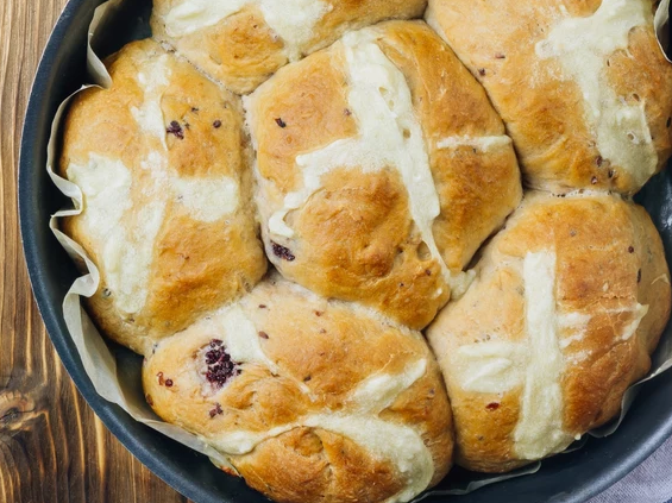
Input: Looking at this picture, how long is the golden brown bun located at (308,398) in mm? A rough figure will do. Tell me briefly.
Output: Estimated 100 millimetres.
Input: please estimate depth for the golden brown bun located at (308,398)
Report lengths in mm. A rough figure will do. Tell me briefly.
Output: 415 millimetres.
